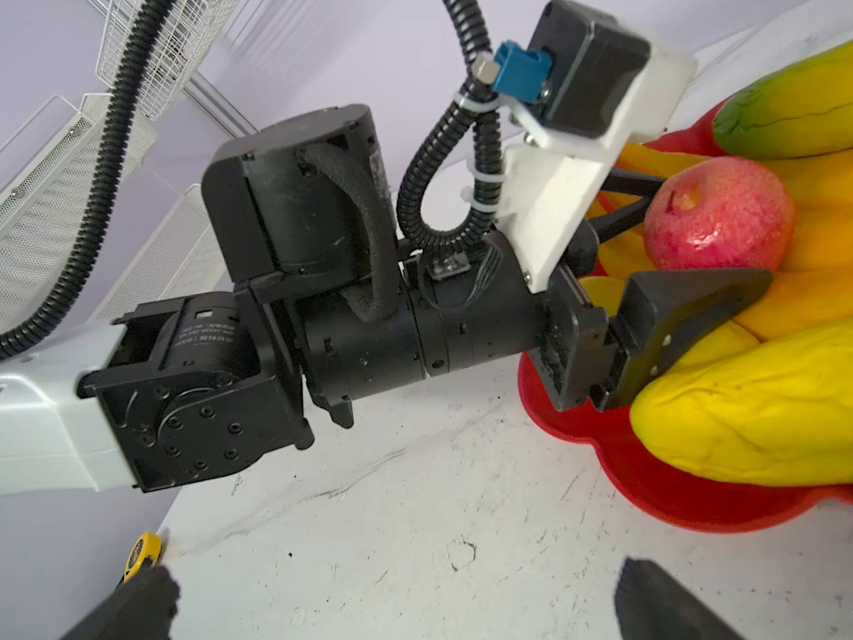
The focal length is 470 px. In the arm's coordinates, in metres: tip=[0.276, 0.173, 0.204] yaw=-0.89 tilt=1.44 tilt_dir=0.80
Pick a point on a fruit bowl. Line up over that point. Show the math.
Fruit bowl: at (694, 499)
Spot straight below the gripper: below the image
Error right in the image ≈ 0.043 m
Error up in the image ≈ 0.068 m
Image right, in the arm's axes = (cos(yaw), sin(yaw)) = (cos(-0.89), sin(-0.89)) = (0.629, -0.777)
Image up, in the arm's axes = (-sin(yaw), cos(yaw)) = (0.777, 0.629)
Move = error right × image right + error up × image up = 0.043 × (0.629, -0.777) + 0.068 × (0.777, 0.629) = (0.080, 0.009) m
Goal = tip + move = (0.276, 0.173) + (0.080, 0.009) = (0.356, 0.182) m
Distance to move = √(0.080² + 0.009²) = 0.081 m
Already lined up (within 0.02 m)? 0.081 ≥ 0.02, so no
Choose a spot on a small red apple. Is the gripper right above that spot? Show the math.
Small red apple: at (717, 214)
Spot straight below the gripper: below the image
Error right in the image ≈ 0.113 m
Error up in the image ≈ 0.149 m
Image right, in the arm's axes = (cos(yaw), sin(yaw)) = (cos(-0.89), sin(-0.89)) = (0.629, -0.777)
Image up, in the arm's axes = (-sin(yaw), cos(yaw)) = (0.777, 0.629)
Move = error right × image right + error up × image up = 0.113 × (0.629, -0.777) + 0.149 × (0.777, 0.629) = (0.187, 0.006) m
Goal = tip + move = (0.276, 0.173) + (0.187, 0.006) = (0.463, 0.179) m
Distance to move = √(0.187² + 0.006²) = 0.187 m
Lined up (within 0.02 m)? 0.187 ≥ 0.02, so no
